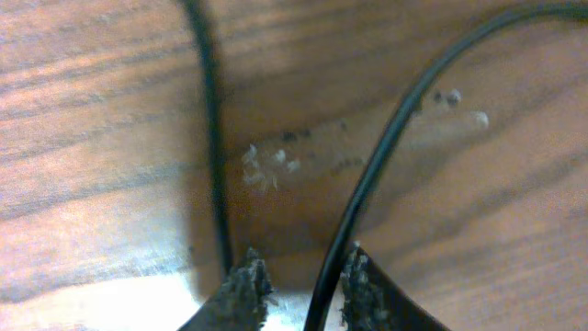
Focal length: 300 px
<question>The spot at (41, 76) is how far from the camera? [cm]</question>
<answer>Looks like 8.7cm.</answer>
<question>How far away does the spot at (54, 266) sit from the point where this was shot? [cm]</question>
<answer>I'd say 9.3cm.</answer>
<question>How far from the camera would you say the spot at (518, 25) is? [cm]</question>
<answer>It's 9.7cm away.</answer>
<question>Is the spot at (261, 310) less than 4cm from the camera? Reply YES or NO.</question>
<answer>NO.</answer>
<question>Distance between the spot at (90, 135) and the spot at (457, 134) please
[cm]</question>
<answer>About 11.7cm apart.</answer>
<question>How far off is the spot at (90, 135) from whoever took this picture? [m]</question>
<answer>The depth is 0.090m.</answer>
